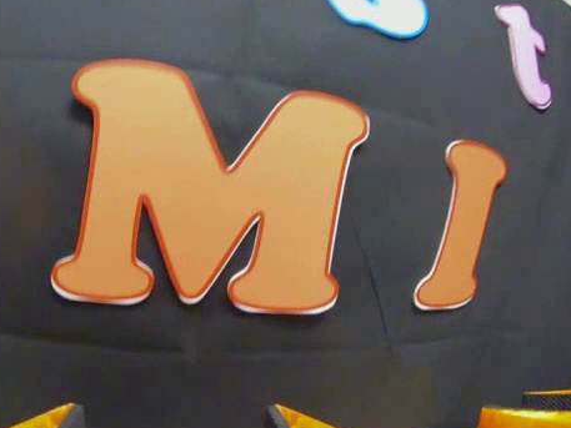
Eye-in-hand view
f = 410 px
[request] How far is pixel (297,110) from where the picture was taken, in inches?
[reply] 19.9 inches
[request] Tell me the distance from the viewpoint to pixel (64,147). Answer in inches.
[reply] 16.0 inches
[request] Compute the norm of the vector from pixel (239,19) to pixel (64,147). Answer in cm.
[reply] 29.2 centimeters
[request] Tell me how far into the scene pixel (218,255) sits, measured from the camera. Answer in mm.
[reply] 481 millimeters
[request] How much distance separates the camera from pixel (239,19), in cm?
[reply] 46.8 centimeters
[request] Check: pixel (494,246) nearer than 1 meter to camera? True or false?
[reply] true
